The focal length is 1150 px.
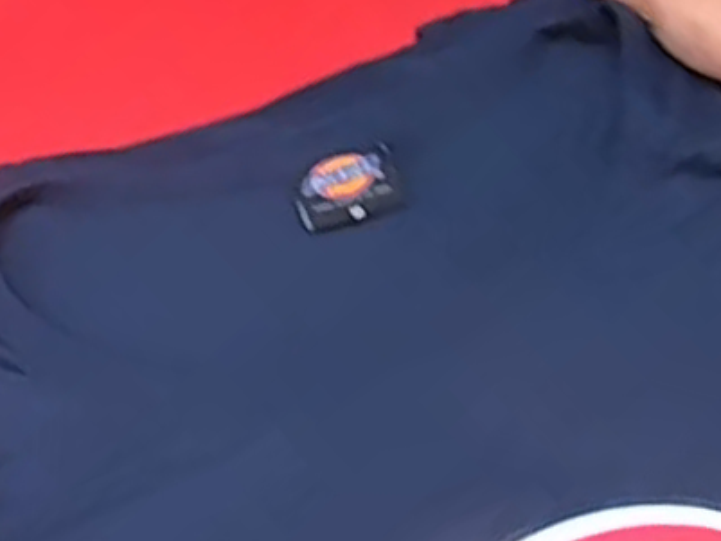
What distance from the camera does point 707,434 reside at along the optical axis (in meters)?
0.418

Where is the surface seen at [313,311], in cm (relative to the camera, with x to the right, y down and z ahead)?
(-1.6, 1.4, 42.0)

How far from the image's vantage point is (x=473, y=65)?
1.531 feet

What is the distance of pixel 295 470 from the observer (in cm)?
40.0

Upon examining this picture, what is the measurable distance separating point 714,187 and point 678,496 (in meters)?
0.122

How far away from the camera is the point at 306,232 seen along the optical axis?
43.5cm

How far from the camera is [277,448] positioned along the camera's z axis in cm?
40.3

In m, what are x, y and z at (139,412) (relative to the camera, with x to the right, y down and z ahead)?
(-0.076, 0.048, 0.411)

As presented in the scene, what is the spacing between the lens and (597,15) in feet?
1.552

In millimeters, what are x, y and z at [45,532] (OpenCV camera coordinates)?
(-104, 87, 403)

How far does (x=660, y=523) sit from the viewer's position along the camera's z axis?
410 millimetres

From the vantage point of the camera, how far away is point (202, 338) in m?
0.417

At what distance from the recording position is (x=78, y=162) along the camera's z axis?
1.517 ft
